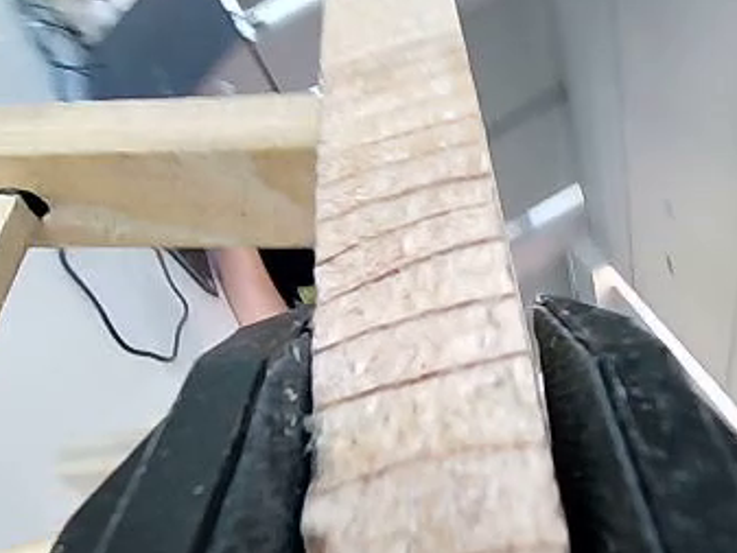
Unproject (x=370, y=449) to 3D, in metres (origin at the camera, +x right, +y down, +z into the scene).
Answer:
(0.000, 0.018, 0.069)

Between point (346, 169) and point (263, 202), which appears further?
point (263, 202)

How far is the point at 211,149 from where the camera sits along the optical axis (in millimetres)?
147

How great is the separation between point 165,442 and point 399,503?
0.077 ft

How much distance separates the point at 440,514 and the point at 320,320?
2.8 centimetres

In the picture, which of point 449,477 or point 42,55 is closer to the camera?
point 449,477

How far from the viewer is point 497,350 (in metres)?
0.072

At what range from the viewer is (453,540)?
0.062 meters

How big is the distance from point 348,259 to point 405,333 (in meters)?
0.015

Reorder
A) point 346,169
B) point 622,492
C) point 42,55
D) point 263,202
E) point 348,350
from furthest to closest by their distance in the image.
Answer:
1. point 42,55
2. point 263,202
3. point 346,169
4. point 348,350
5. point 622,492

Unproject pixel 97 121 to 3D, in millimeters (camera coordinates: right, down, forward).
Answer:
(-63, -36, 161)

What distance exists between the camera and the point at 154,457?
6.5 centimetres

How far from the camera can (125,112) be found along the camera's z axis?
16.2cm

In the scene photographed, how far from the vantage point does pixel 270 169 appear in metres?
0.146

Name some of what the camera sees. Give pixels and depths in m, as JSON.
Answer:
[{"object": "crossbar", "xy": [1, 169], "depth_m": 0.162}]

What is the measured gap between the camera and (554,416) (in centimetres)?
7.2

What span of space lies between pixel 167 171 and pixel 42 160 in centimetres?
3.0

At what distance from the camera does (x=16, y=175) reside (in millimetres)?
162
